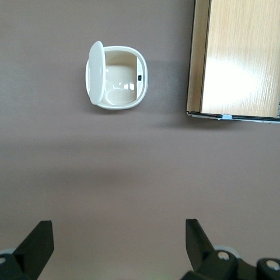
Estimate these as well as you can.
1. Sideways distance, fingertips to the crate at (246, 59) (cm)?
22.5 centimetres to the right.
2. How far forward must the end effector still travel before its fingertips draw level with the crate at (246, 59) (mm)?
About 307 millimetres.
